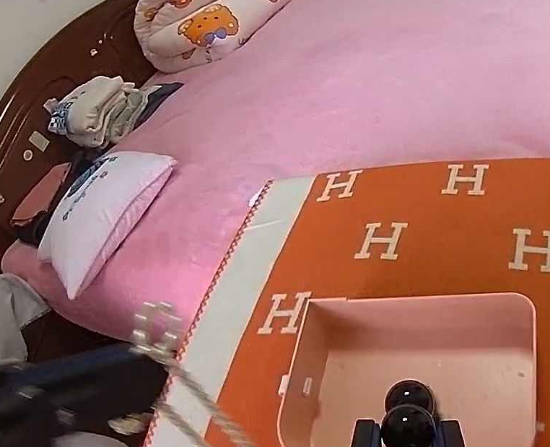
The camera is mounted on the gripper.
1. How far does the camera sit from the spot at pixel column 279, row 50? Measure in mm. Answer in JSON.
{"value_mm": 1575}
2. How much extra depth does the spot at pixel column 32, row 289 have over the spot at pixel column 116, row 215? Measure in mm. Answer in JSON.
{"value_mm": 289}
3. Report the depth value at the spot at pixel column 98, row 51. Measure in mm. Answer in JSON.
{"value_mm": 2027}
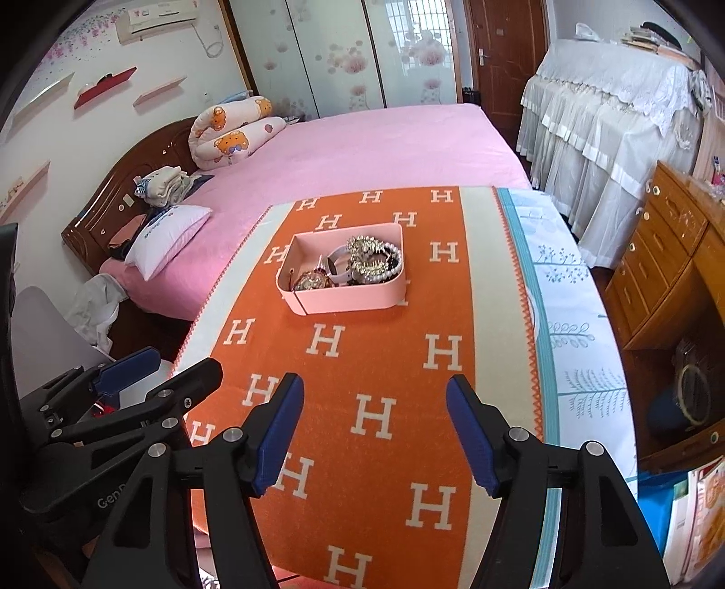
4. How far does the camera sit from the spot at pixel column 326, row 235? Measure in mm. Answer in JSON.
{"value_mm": 479}
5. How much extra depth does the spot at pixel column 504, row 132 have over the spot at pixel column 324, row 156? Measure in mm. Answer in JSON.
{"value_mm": 1304}
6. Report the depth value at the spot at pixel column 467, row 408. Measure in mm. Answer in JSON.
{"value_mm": 95}
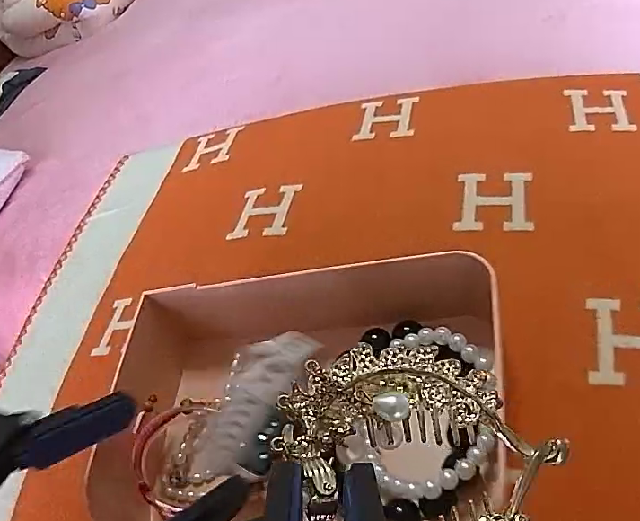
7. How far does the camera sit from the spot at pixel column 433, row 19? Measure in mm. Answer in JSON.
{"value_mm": 808}
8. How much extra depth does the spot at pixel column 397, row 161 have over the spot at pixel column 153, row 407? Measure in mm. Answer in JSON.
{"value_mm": 97}
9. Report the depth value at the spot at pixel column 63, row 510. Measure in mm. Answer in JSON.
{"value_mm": 266}
